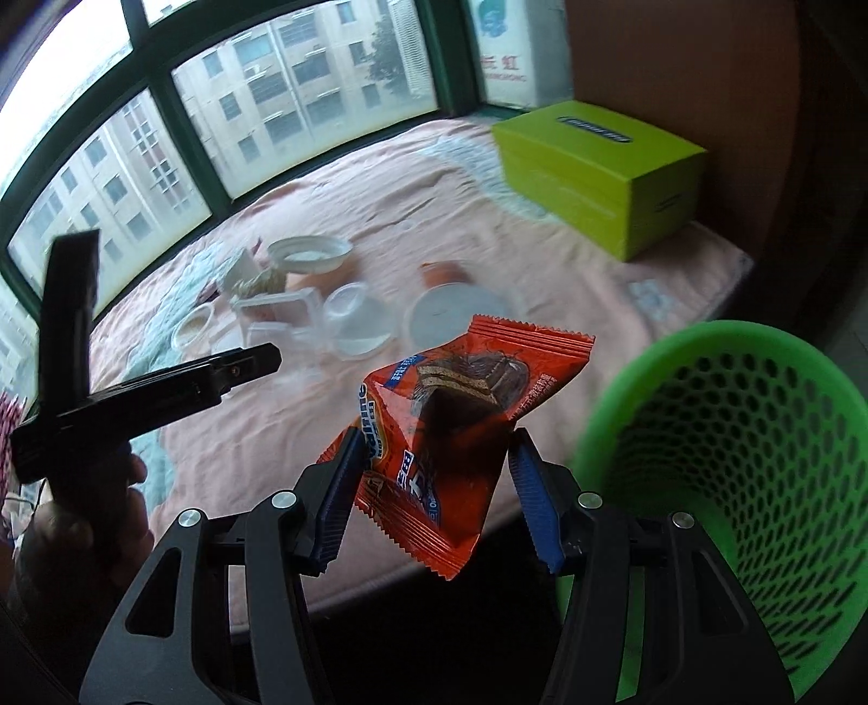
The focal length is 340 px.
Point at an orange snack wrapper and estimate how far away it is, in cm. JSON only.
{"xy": [438, 415], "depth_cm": 10.8}
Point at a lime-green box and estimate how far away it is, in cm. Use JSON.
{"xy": [622, 179], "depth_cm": 20.4}
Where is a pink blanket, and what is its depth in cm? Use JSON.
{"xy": [408, 199], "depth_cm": 41.5}
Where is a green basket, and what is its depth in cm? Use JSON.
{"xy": [658, 439], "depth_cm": 23.4}
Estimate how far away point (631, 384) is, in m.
0.17
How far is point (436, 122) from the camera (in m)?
0.64
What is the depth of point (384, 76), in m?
0.59
